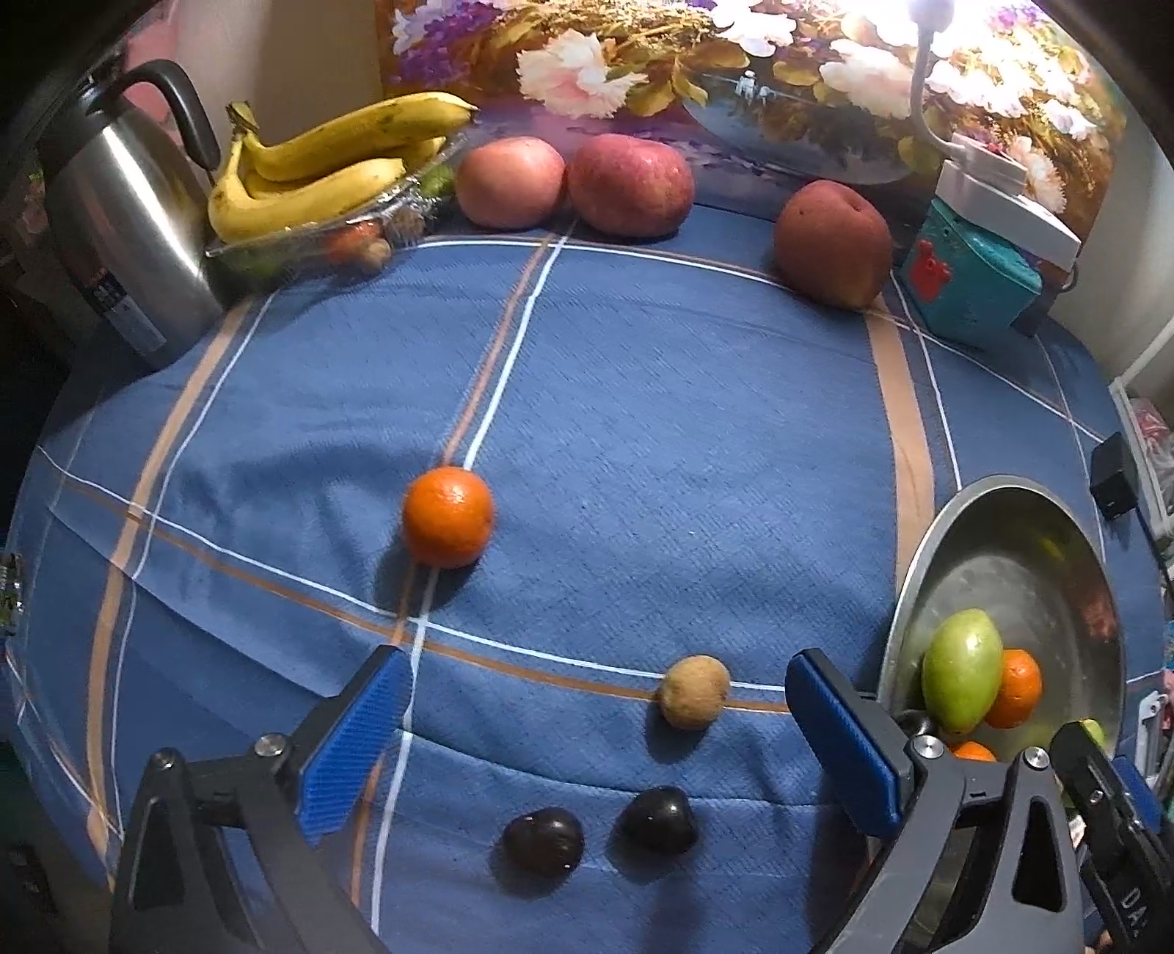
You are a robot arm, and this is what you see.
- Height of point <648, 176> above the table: 4 cm
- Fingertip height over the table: 3 cm
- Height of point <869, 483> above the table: 0 cm
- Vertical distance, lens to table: 16 cm
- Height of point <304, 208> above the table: 6 cm
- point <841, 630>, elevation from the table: 0 cm
